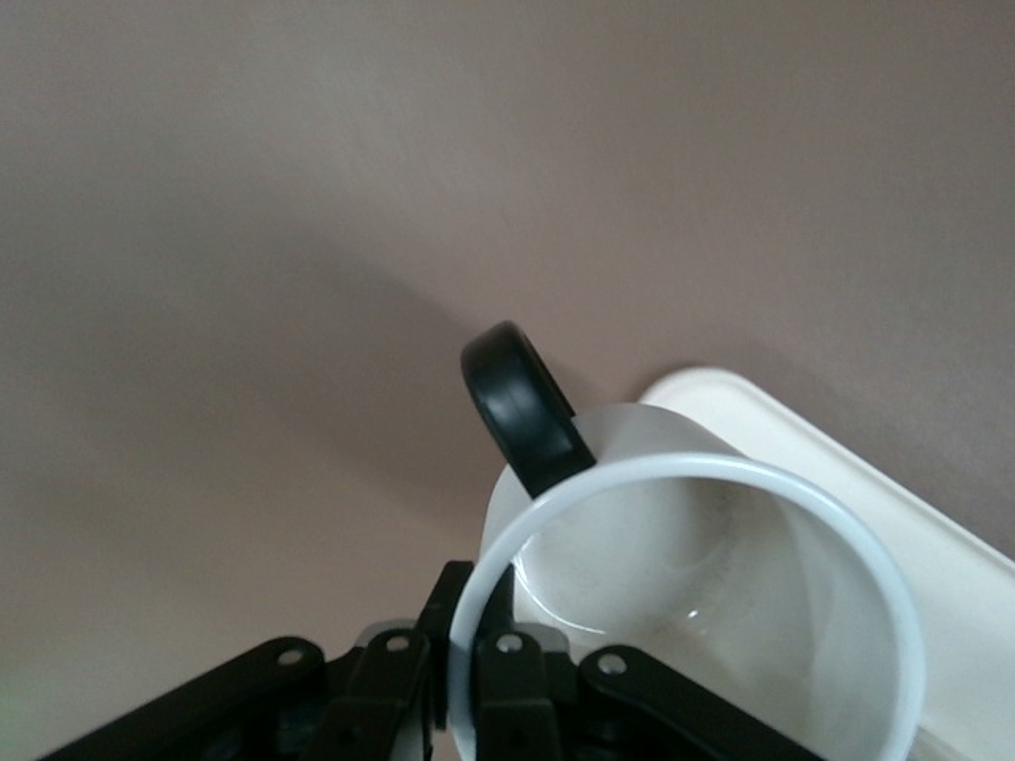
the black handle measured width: 1.7 cm.
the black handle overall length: 3.5 cm.
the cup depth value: 19.6 cm.
